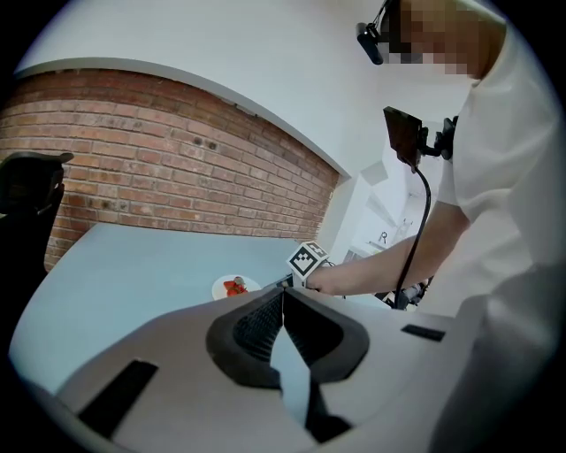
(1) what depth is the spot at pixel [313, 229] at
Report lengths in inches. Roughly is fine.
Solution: That's 49 inches.
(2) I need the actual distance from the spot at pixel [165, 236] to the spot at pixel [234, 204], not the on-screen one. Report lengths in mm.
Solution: Best guess: 381 millimetres.
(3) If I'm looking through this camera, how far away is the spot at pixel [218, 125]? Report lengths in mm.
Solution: Roughly 510 millimetres from the viewpoint.
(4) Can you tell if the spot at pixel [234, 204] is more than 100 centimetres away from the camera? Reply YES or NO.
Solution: NO
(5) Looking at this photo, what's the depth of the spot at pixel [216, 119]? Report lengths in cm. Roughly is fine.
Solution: 49 centimetres.
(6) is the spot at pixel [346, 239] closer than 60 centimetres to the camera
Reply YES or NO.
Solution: NO
